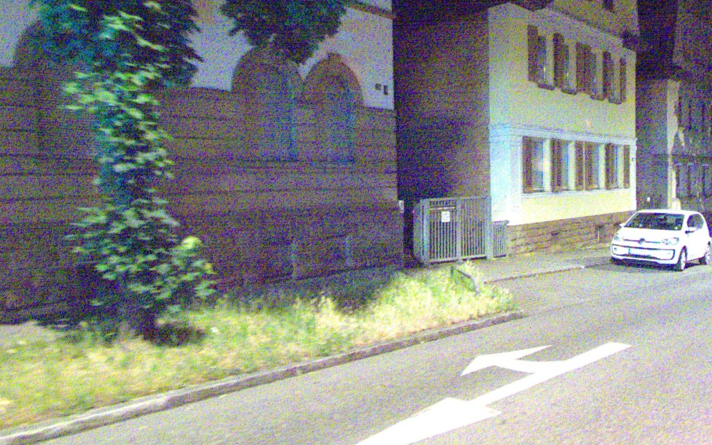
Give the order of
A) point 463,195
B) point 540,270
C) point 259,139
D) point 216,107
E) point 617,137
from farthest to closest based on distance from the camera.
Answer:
point 617,137 → point 463,195 → point 540,270 → point 259,139 → point 216,107

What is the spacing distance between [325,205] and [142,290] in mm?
5602

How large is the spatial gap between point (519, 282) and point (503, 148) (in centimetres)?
554

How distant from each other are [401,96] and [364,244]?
8075 mm

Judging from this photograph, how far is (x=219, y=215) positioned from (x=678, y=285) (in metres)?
8.86

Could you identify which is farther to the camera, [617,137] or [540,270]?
[617,137]

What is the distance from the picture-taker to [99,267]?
4.76 meters

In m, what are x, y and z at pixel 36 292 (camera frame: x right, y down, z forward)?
(-4.11, 0.87, 6.65)

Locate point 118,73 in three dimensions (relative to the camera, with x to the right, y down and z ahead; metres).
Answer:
(-2.07, -1.25, 4.54)

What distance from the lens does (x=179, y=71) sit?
16.5ft

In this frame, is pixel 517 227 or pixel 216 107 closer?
pixel 216 107

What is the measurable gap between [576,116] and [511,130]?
3.94 meters

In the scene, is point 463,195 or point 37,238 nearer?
point 37,238

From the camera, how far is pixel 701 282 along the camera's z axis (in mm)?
11619

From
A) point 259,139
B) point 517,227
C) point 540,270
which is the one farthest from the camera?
point 517,227

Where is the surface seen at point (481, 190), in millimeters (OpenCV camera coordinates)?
(3538, -884, 15946)

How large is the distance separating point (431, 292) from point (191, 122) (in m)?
4.43

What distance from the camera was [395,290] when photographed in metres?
7.83

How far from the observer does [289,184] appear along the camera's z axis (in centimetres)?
969

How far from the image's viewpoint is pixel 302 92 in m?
9.86

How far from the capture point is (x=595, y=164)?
1889cm

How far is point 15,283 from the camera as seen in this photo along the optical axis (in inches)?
255

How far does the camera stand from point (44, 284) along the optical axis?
22.0 feet
